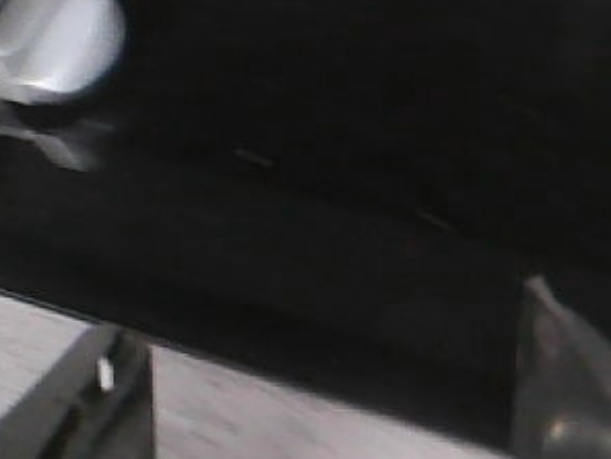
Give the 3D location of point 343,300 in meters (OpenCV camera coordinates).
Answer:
(0.010, 0.019, 0.274)

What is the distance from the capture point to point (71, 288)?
287 mm

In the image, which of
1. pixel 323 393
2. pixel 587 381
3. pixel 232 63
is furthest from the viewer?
pixel 232 63

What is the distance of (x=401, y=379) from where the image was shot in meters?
0.26

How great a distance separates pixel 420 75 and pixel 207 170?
68 millimetres

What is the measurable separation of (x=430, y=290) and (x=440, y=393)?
27 millimetres

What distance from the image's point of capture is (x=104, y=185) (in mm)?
297

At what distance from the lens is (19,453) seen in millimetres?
88

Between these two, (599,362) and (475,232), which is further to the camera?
(475,232)

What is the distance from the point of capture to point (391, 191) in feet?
0.93

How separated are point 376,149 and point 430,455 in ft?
0.27

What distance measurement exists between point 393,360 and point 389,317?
1.1 centimetres

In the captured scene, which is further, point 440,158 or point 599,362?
point 440,158

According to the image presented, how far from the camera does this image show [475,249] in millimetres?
274

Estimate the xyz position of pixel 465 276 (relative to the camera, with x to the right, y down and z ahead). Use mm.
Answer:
(42, 12, 271)

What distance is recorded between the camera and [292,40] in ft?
1.01

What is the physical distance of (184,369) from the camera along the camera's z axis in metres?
0.28

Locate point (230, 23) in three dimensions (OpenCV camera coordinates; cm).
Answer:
(-2.4, -6.4, 31.2)

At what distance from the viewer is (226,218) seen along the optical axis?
28.8cm

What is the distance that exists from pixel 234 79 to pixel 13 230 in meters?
0.08

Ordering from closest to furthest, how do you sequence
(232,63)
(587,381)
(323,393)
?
(587,381), (323,393), (232,63)

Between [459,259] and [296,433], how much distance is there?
0.06 metres
